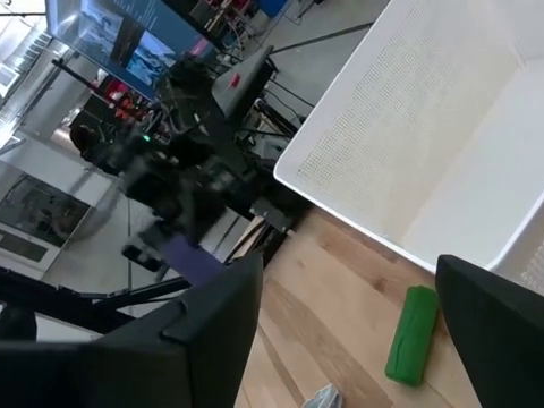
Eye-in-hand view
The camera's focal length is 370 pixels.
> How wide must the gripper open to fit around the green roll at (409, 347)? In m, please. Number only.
0.039
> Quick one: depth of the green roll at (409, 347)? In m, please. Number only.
0.398
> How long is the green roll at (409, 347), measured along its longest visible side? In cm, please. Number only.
10.5
